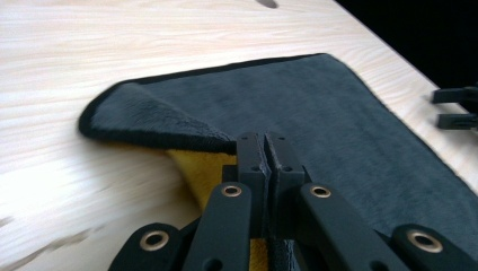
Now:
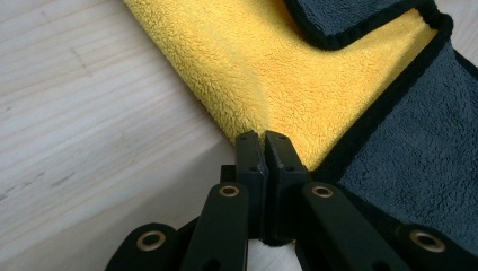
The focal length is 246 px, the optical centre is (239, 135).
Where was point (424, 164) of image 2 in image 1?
[360, 209]
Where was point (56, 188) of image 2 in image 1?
[137, 187]
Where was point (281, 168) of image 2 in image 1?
on the gripper
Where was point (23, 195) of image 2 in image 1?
[118, 188]
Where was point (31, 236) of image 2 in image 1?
[121, 212]
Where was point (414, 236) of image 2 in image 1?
on the gripper
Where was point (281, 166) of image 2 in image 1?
on the gripper
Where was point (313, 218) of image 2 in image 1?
on the gripper
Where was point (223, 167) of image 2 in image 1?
on the gripper
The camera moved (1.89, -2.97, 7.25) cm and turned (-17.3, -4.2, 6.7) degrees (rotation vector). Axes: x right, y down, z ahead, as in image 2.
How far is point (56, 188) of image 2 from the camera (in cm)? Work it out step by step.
Same point in image 1: (137, 187)
Lens distortion: small
Corrected for the turn = (137, 187) rotated by (17.3, 4.2, -6.7) degrees = (162, 122)
Disparity in x = 162 − 56 = 106 px
Pixels from centre = 162 − 239 = -77 px
Depth = (focal length × move right − pixels from centre × move ahead) ÷ disparity = (246 × 1.89 − (-77) × 7.25) ÷ 106 = (464.94 − (-558.25)) ÷ 106 = 1023.19 ÷ 106 = 9.7 cm
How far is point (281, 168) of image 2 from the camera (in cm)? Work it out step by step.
Same point in image 1: it moves with the camera, so can't triangulate
Estimated depth ≈ 7.5 cm
